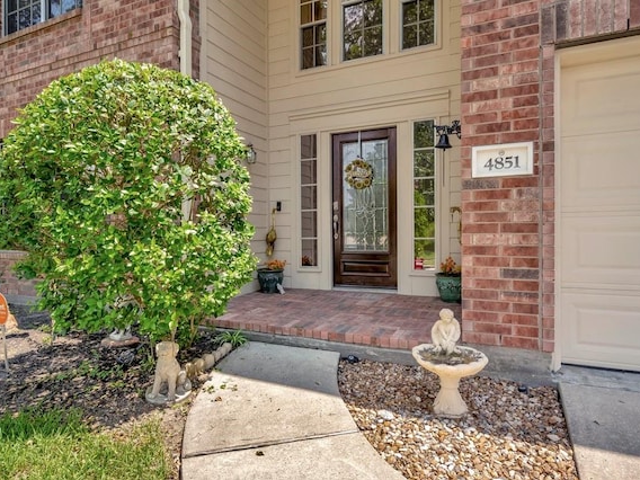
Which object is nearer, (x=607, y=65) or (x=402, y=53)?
(x=607, y=65)

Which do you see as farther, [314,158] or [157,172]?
[314,158]

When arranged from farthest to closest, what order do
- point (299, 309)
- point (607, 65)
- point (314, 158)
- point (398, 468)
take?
point (314, 158), point (299, 309), point (607, 65), point (398, 468)

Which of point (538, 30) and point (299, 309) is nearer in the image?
point (538, 30)

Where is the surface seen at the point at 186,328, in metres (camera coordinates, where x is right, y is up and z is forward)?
(-0.99, -0.66, 2.97)

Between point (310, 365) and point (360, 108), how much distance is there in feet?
11.0

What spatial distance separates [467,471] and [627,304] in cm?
175

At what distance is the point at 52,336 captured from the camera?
3.68 metres

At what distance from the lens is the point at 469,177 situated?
2.76 metres

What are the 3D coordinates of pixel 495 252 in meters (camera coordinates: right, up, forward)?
(1.17, -0.09, 2.71)

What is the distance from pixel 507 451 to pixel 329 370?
121cm

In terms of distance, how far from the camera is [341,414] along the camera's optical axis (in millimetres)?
2239

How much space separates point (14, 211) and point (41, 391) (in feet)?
3.99

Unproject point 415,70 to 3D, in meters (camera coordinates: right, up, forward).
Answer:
(1.11, 1.97, 4.69)

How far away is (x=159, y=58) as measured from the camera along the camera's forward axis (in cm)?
417

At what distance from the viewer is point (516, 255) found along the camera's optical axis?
265 cm

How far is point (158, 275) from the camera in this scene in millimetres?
2242

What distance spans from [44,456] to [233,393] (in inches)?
39.6

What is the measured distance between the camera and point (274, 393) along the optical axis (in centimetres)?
252

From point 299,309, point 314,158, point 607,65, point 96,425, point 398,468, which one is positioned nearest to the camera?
point 398,468

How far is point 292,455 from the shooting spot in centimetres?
189

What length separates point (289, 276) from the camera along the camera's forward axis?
5.37 m

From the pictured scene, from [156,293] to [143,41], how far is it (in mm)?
3294
